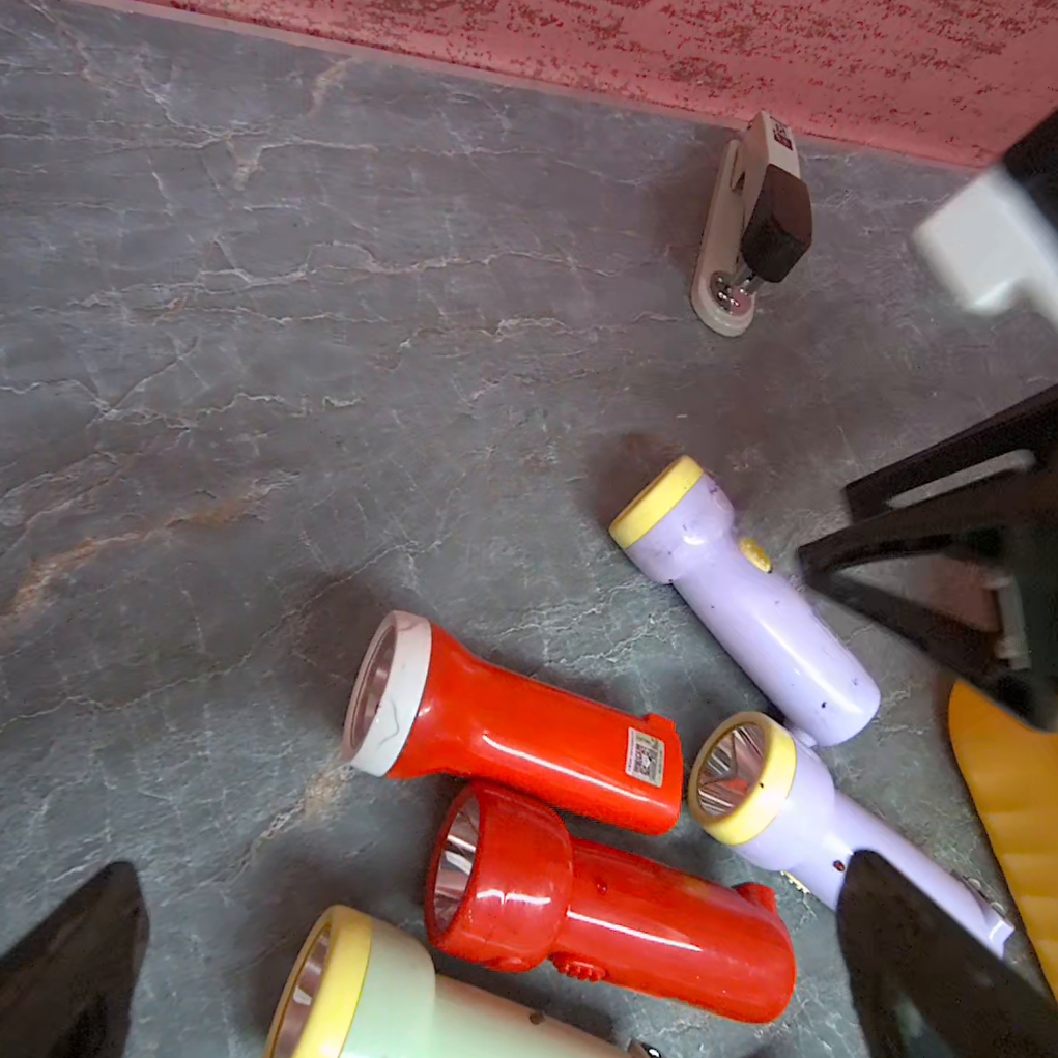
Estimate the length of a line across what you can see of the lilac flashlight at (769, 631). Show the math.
True span ≈ 12.0 cm
Opposite edges: (645, 489), (857, 731)
Span in pixels = √((857 − 645)² + (731 − 489)²) = 322 px
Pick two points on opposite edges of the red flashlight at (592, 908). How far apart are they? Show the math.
True span ≈ 12.4 cm
Opposite edges: (433, 856), (795, 974)
Span in pixels = √((795 − 433)² + (974 − 856)²) = 381 px
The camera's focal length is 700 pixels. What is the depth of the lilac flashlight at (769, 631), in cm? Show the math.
Depth = focal length × true span ÷ span in pixels = 700 × 12.0 ÷ 322 = 26.1 cm
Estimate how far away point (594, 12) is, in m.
0.425
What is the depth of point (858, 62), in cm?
49.4
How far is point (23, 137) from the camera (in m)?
0.293
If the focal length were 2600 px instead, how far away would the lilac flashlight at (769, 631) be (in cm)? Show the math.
Depth = focal length × true span ÷ span in pixels = 2600 × 12.0 ÷ 322 = 96.9 cm
